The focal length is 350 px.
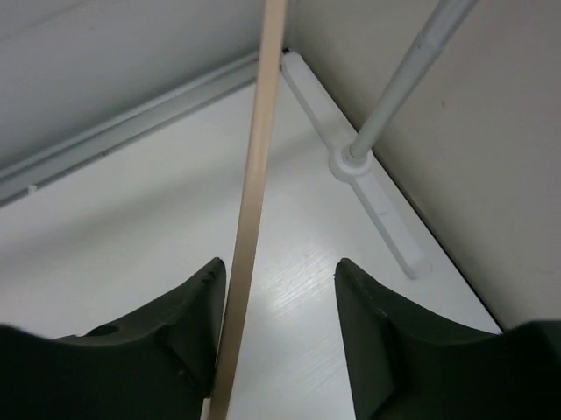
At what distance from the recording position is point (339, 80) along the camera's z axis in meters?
0.524

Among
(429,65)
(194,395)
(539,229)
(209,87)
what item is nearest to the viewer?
(194,395)

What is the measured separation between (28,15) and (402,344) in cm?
44.3

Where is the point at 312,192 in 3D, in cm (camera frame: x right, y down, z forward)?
(4.4, -2.8, 49.9)

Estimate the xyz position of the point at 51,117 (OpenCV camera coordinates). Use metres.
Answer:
(-0.305, -0.126, 0.451)

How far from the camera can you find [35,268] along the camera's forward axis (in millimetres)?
426

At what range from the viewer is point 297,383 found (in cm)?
42.6

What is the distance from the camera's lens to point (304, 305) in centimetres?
45.3

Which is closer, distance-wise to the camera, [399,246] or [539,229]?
[539,229]

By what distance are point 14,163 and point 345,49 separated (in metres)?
0.486

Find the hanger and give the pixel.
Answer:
(256, 175)

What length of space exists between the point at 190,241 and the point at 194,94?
0.233 m

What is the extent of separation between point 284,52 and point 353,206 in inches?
10.92

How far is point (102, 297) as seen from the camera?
426 mm

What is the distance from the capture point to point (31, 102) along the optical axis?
0.416 metres

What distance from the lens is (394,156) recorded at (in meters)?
0.510

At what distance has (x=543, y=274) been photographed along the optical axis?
38.6 cm

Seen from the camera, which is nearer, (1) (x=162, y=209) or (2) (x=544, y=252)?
(2) (x=544, y=252)
